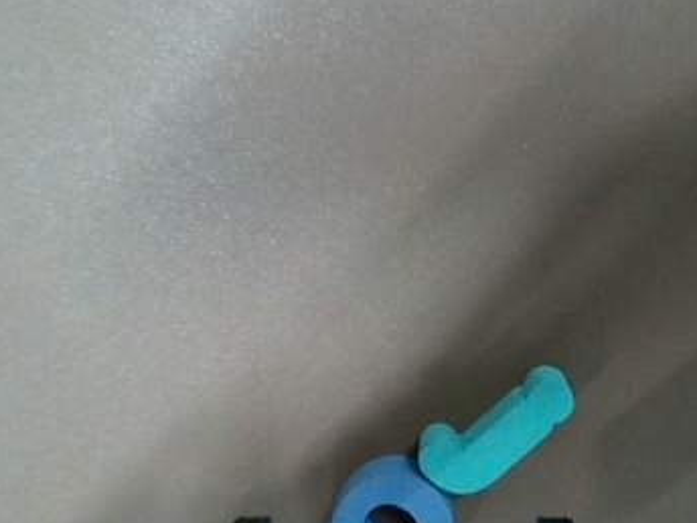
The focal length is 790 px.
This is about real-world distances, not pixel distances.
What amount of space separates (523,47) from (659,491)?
96 mm

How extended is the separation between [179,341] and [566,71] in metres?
0.091

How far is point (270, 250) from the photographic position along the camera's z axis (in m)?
0.154

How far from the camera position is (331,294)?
15.5 centimetres

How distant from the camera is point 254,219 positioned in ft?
0.500

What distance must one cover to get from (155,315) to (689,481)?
0.376 ft

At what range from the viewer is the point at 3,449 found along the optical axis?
166 mm

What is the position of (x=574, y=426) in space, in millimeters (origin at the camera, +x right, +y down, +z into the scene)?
(46, 34, 157)

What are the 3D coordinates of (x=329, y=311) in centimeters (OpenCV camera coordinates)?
(-0.3, 1.0, 15.5)

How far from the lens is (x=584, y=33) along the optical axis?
0.141 m

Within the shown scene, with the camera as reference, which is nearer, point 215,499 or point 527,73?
point 527,73

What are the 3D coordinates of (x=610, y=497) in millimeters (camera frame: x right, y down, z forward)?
(55, 50, 160)

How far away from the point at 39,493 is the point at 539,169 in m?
0.120

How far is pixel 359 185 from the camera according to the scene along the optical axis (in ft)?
0.491

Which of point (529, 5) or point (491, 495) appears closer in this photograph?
point (529, 5)

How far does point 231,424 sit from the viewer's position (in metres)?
0.162

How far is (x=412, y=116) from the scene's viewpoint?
5.76 inches

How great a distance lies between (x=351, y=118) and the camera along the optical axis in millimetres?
147

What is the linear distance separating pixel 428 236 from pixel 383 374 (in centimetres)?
2.9

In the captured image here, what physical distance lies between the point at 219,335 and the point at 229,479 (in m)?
0.031
